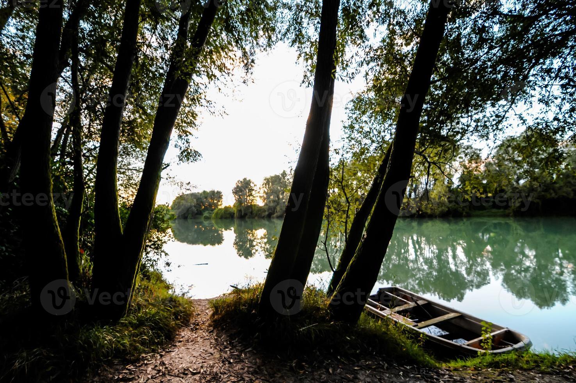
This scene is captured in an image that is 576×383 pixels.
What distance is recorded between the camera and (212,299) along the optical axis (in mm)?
5016

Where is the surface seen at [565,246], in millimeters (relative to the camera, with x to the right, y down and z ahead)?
(16415, 3248, 15375)

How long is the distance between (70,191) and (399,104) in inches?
278

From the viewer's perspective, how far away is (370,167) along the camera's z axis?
20.2 feet

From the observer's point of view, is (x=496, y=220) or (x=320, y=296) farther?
(x=496, y=220)

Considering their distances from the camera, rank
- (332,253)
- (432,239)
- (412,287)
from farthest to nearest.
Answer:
1. (432,239)
2. (332,253)
3. (412,287)

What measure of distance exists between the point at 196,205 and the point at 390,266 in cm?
4327

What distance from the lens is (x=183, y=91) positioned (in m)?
3.77

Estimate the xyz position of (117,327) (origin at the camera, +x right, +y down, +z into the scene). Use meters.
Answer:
(-2.08, 1.65, 3.17)

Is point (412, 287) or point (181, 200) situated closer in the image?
point (181, 200)

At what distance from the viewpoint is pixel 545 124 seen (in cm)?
396

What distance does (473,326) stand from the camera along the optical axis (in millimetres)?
5703

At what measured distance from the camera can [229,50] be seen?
4.85 metres

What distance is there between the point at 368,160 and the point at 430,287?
21.2 feet

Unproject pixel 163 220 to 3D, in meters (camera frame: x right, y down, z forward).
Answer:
(-3.90, 0.90, 8.11)

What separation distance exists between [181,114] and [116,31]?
5.47 feet

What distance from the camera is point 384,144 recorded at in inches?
239

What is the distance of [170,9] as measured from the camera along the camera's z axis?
393 cm

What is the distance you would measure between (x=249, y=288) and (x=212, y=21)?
13.9 ft

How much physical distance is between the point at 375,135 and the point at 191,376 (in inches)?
224

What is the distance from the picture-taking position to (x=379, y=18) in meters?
4.64

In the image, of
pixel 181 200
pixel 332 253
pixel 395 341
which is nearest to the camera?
pixel 395 341

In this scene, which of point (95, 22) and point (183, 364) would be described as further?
point (95, 22)
